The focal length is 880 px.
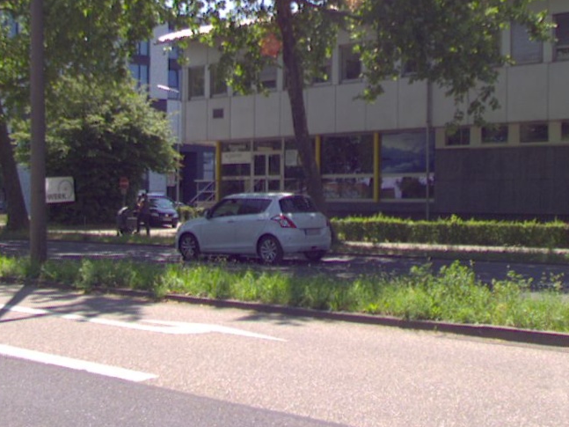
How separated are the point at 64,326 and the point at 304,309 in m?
2.85

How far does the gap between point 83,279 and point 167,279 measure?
168 centimetres

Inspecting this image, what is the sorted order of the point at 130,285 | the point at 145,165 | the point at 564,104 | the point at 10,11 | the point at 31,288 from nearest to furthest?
1. the point at 130,285
2. the point at 31,288
3. the point at 564,104
4. the point at 10,11
5. the point at 145,165

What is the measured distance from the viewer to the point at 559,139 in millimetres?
29314

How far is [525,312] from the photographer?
919 centimetres

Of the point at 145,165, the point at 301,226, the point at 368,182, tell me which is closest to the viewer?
the point at 301,226

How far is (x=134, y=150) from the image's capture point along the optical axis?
1781 inches

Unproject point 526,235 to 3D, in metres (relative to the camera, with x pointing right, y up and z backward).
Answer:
(6.77, -0.59, -24.68)

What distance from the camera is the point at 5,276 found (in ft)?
49.2

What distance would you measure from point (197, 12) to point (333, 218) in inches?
327

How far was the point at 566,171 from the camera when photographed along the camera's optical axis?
29043 millimetres

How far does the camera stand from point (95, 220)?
150ft

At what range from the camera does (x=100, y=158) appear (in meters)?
44.7

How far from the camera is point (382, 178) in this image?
34382mm

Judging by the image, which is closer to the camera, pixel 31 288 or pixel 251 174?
pixel 31 288

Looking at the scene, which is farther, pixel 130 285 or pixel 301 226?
pixel 301 226

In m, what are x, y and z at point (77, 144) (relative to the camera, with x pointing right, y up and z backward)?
(-10.40, 3.35, -43.86)

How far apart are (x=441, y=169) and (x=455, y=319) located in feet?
76.0

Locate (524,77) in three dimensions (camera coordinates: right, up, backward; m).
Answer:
(8.08, 4.46, -29.48)

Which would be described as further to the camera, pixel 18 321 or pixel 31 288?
pixel 31 288

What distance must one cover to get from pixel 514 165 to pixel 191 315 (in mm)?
21613

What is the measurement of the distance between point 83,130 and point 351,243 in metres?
28.0

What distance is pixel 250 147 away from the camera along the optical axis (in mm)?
39189
